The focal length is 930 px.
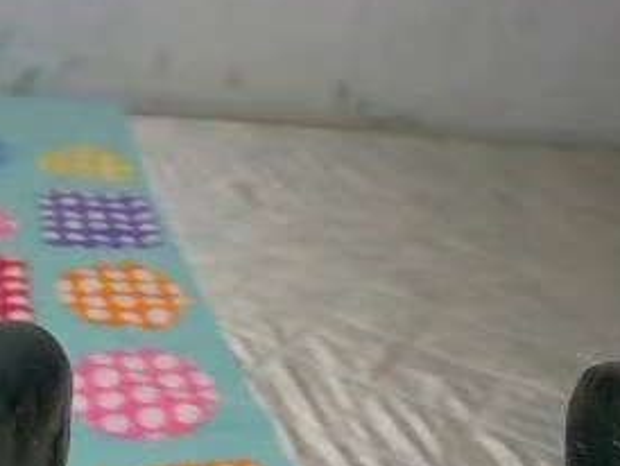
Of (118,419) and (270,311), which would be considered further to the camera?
(270,311)

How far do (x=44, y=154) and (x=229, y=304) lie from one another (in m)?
0.396

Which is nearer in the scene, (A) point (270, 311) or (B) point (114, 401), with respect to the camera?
(B) point (114, 401)

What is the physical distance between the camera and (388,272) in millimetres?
1075

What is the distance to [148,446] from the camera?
0.705 metres

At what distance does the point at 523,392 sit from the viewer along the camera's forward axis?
0.882 metres

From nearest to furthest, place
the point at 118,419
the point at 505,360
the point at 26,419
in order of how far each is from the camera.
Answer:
the point at 26,419
the point at 118,419
the point at 505,360

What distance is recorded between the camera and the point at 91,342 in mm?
819

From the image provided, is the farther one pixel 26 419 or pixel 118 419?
pixel 118 419

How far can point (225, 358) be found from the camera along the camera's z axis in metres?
0.838

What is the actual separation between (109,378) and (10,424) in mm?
721

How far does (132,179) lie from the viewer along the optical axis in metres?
1.168

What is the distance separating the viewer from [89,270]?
93.8 cm

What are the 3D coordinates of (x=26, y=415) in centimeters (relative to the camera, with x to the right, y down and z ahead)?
(-2.7, 1.7, 8.5)

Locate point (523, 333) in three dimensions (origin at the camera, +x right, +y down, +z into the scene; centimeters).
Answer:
(22.8, 10.9, 99.8)

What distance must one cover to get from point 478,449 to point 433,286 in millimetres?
307

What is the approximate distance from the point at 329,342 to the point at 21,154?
510 millimetres

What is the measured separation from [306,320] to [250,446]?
0.746 feet

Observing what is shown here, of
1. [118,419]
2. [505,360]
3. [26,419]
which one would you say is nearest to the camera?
[26,419]

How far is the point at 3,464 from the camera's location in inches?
3.01

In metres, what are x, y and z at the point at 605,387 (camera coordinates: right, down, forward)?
(0.031, 0.017, 0.099)

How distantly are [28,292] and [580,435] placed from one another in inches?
32.55

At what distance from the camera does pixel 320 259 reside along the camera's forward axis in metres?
1.073
